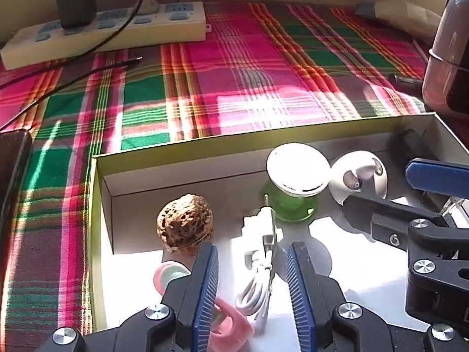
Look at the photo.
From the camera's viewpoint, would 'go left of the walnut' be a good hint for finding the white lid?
No.
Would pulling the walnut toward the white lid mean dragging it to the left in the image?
No.
